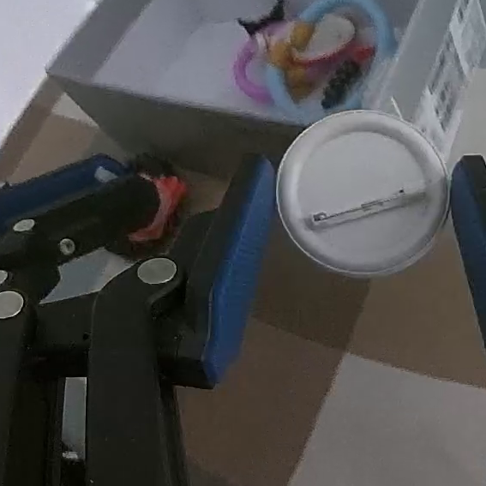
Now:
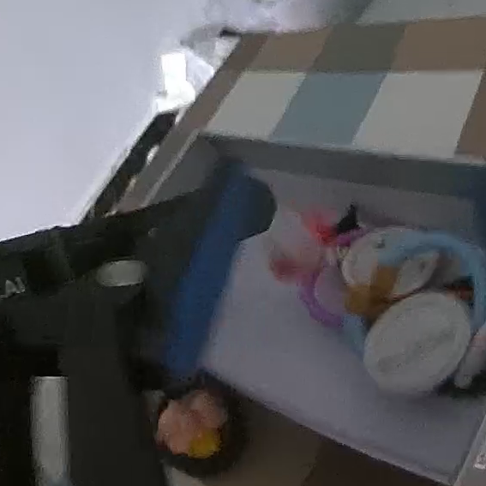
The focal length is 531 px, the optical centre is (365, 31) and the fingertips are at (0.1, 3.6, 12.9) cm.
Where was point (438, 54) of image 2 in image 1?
out of view
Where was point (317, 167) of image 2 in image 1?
out of view
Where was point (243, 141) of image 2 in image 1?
out of view
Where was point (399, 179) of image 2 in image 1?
out of view
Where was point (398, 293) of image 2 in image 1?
[314, 54]
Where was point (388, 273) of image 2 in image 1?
[304, 28]
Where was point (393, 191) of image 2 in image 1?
out of view
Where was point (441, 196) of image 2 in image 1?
out of view
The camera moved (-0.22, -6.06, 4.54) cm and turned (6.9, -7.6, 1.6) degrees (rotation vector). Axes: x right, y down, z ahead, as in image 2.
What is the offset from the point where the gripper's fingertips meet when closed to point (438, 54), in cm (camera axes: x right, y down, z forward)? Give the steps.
Same point in image 1: out of view, so can't triangulate
Estimated depth ≈ 31.6 cm
Right of the camera = (x - centre x) * depth / focal length = (438 - 365) * 31.6 / 531 = 4.3 cm
Down from the camera = (y - centre y) * depth / focal length = (54 - 31) * 31.6 / 531 = 1.4 cm
From the fingertips = (right, down, depth) - fingertips = (4.3, 1.4, 31.6) - (0.1, 3.6, 12.9) = (4.2, -2.2, 18.7) cm
If I closed now, would that point be between the fingertips? no
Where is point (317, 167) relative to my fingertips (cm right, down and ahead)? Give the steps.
Same point in image 1: out of view, so can't triangulate
Estimated depth ≈ 21.8 cm
Right of the camera = (x - centre x) * depth / focal length = (317 - 365) * 21.8 / 531 = -2.0 cm
Down from the camera = (y - centre y) * depth / focal length = (167 - 31) * 21.8 / 531 = 5.6 cm
From the fingertips = (right, down, depth) - fingertips = (-2.0, 5.6, 21.8) - (0.1, 3.6, 12.9) = (-2.1, 2.0, 8.9) cm
If I closed now, would that point be between the fingertips? no
